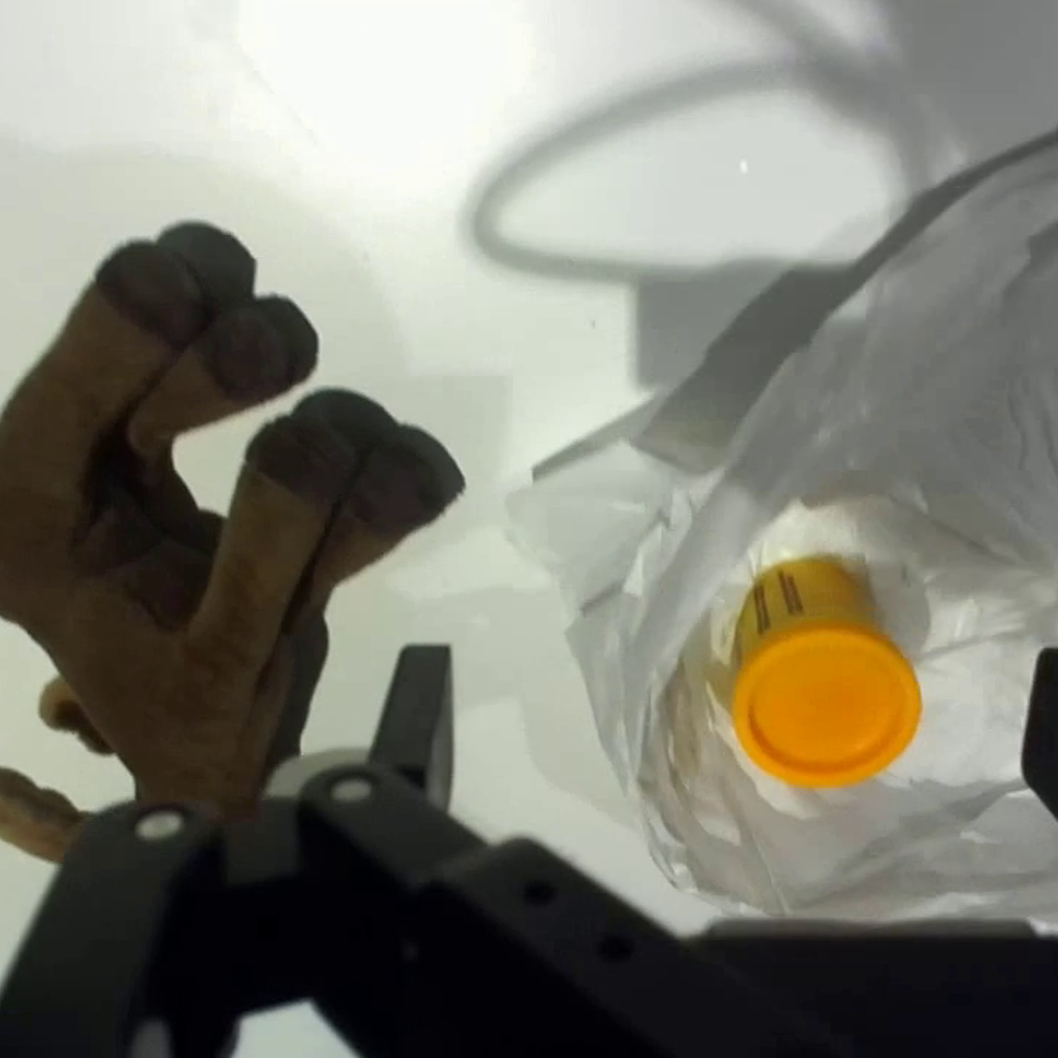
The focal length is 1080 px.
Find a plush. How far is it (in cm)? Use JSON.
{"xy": [166, 597], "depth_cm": 31.2}
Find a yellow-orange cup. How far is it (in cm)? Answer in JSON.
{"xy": [826, 692], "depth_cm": 29.8}
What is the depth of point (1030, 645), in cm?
33.6
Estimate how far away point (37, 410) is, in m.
0.287
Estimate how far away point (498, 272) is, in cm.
30.4
